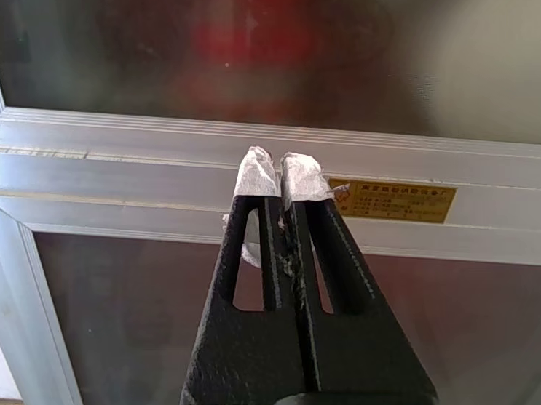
**Question:** Between the point at (210, 139) and the point at (137, 395), which is further from where the shot was taken?
**Answer:** I think the point at (137, 395).

**Question:** the depth at the point at (539, 192), in inches?
**Answer:** Approximately 14 inches.

**Question:** Locate a small yellow label and estimate the distance from the camera (inches).
**Answer:** (397, 201), 14 inches

**Question:** Which of these is closer to the viewer: the aluminium crossbar @ (135, 169) or the point at (453, 297)?
**Answer:** Looks like the aluminium crossbar @ (135, 169).

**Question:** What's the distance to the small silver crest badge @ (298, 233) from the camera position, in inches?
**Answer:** There isn't a small silver crest badge in this view.

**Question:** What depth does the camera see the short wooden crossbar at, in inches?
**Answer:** I don't see the short wooden crossbar anywhere in the frame.

